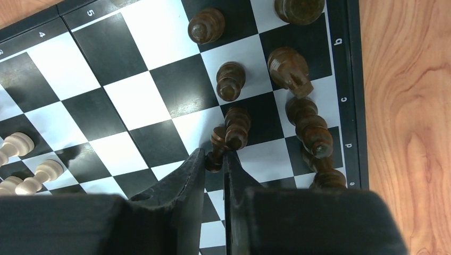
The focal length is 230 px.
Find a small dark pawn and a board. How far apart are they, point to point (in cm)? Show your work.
Small dark pawn: at (237, 115), depth: about 13.0 cm
Board: at (111, 100), depth: about 14.0 cm
Difference across the image: about 7.7 cm
Depth difference = 14.0 - 13.0 = 1.0 cm
Distance = sqrt(difference across the image^2 + depth difference^2) = sqrt(7.7^2 + 1.0^2) = 7.8 cm
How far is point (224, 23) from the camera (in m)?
0.110
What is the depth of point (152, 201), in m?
0.068
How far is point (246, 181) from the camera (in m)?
0.089
